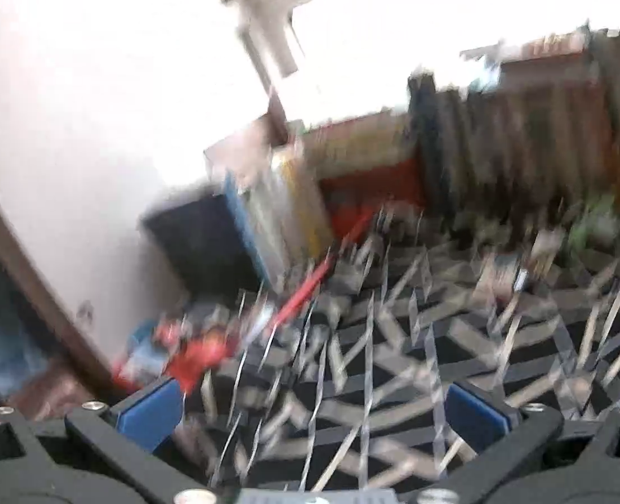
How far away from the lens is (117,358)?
713 mm

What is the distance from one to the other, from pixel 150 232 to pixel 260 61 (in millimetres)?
560

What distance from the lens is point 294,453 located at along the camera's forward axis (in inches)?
17.78

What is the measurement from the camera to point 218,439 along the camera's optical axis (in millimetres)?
497

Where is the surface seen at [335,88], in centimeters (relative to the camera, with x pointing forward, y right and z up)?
(104.2, 6.6, 43.4)

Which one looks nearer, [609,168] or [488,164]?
[609,168]

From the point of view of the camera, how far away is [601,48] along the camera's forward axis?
48.1cm

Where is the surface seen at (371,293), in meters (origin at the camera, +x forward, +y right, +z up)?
(0.670, 0.100, -0.067)

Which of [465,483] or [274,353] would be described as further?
[274,353]

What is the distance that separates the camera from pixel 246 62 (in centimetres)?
99.2

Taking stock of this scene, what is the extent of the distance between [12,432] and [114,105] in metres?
0.776

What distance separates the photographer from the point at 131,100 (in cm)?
72.6

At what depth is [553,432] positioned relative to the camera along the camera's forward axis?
0.068 metres

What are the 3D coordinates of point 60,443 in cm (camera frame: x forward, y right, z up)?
(7.1, -5.4, -4.0)

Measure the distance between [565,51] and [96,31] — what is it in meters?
0.843

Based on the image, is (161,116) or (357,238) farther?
(161,116)

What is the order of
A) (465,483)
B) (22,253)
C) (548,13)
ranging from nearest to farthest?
(465,483) → (22,253) → (548,13)

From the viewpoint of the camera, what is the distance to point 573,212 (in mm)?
559

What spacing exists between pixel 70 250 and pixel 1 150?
224mm

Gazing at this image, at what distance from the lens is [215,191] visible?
635mm

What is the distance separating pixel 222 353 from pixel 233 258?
0.184 metres

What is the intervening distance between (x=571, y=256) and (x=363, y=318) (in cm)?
33.4

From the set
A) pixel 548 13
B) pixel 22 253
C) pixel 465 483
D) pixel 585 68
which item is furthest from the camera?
pixel 548 13
